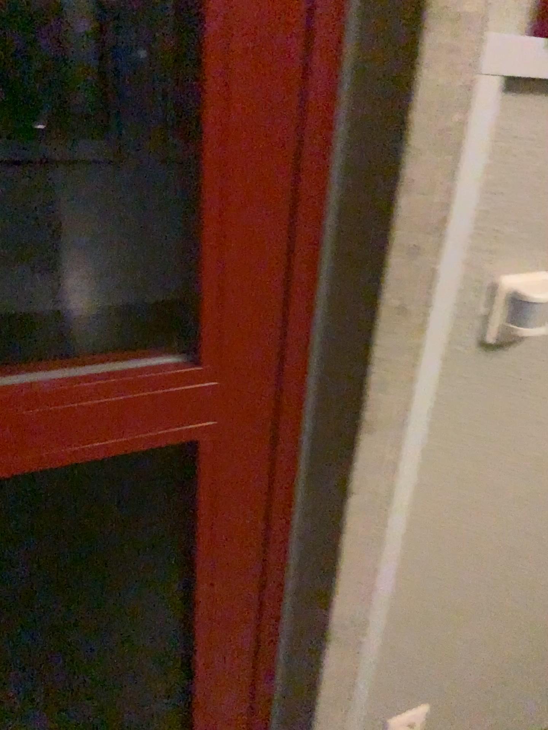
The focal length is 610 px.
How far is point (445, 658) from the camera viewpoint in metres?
1.05

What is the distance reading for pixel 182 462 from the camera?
217 centimetres

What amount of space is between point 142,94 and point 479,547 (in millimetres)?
2765

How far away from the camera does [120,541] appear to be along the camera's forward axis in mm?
1895

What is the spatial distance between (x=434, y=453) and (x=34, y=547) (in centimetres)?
149

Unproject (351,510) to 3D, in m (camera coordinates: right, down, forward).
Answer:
(0.09, 0.18, 0.72)

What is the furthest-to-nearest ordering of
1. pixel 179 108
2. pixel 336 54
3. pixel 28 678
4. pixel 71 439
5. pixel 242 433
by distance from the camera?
pixel 179 108 → pixel 28 678 → pixel 242 433 → pixel 71 439 → pixel 336 54

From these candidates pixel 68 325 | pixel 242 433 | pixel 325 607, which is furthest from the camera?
pixel 68 325

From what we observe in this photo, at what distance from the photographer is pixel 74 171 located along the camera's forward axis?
3.02 m

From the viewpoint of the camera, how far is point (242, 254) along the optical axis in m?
0.59

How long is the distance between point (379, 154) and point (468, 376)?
32cm

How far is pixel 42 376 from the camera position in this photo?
595 mm

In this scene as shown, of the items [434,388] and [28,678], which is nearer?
[434,388]

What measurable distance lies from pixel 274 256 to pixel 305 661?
24.1 inches

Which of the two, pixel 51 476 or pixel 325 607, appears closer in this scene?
pixel 325 607

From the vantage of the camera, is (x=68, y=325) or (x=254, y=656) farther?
(x=68, y=325)

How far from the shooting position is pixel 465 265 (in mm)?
659

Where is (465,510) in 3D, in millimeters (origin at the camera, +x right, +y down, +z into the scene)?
(277, 221, 873)

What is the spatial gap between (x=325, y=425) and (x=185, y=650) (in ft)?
3.73

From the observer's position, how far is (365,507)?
0.73 metres

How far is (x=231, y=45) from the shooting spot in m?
0.50

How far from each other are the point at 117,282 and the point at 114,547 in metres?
1.83

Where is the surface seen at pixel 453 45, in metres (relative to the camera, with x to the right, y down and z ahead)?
(0.15, -0.26, 0.51)
